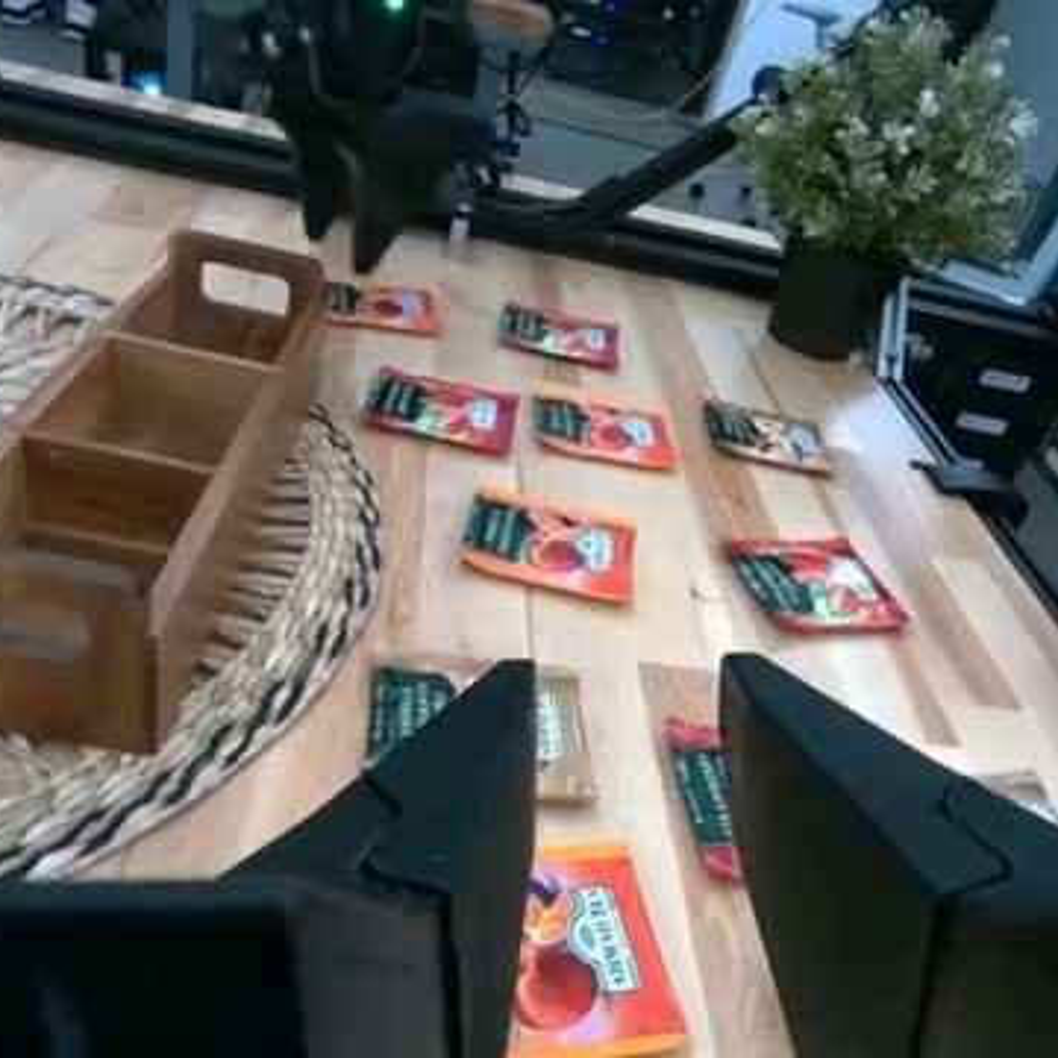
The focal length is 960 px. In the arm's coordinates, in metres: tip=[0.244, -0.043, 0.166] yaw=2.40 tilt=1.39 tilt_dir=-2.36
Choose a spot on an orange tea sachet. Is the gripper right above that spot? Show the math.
Orange tea sachet: pixel (548, 545)
Spot straight below the gripper: below the picture
Offset right in the picture: about 0.025 m
Offset up in the picture: about 0.274 m
Picture right, in the arm's axes = (cos(yaw), sin(yaw)) = (cos(2.40), sin(2.40)) = (-0.737, 0.675)
Picture up, in the arm's axes = (-sin(yaw), cos(yaw)) = (-0.675, -0.737)
Move = offset right * picture right + offset up * picture up = 0.025 * (-0.737, 0.675) + 0.274 * (-0.675, -0.737) = (-0.203, -0.185) m
Goal = tip + move = (0.244, -0.043) + (-0.203, -0.185) = (0.041, -0.228) m
Length of the move = sqrt((-0.203)^2 + (-0.185)^2) = 0.275 m
Lined up (within 0.02 m)? 0.275 >= 0.02, so no
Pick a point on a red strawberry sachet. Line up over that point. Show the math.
Red strawberry sachet: pixel (809, 577)
Spot straight below the gripper: below the picture
Offset right in the picture: about 0.151 m
Offset up in the picture: about 0.291 m
Picture right, in the arm's axes = (cos(yaw), sin(yaw)) = (cos(2.40), sin(2.40)) = (-0.737, 0.675)
Picture up, in the arm's axes = (-sin(yaw), cos(yaw)) = (-0.675, -0.737)
Move = offset right * picture right + offset up * picture up = 0.151 * (-0.737, 0.675) + 0.291 * (-0.675, -0.737) = (-0.308, -0.113) m
Goal = tip + move = (0.244, -0.043) + (-0.308, -0.113) = (-0.064, -0.156) m
Length of the move = sqrt((-0.308)^2 + (-0.113)^2) = 0.328 m
Already lined up (within 0.02 m)? 0.328 >= 0.02, so no
